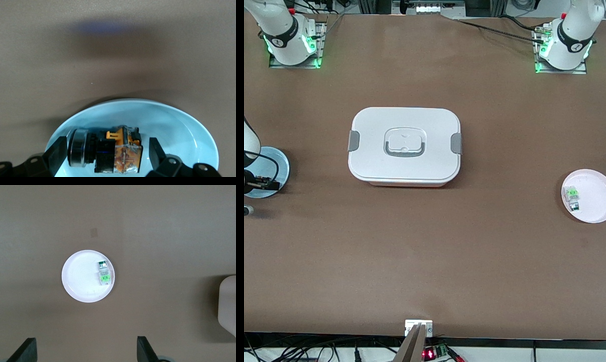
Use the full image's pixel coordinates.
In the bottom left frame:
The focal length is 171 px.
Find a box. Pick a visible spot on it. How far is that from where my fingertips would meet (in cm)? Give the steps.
Where the fingertips would meet: pixel (88, 340), depth ≈ 16.4 cm
Box: pixel (228, 305), depth ≈ 53.6 cm
Ahead = object depth - fingertip depth = 53.6 - 16.4 = 37.2 cm
Right of the fingertips ≈ 42.4 cm
Down from the fingertips ≈ 3.2 cm
Straight-line distance = √(ahead² + right² + down²) = √(37.2² + 42.4² + 3.2²) = 56.5 cm
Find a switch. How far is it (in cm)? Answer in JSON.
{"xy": [105, 274], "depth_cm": 57.6}
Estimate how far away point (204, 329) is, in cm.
62.3
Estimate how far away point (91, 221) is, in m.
0.58
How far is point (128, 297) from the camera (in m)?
0.61
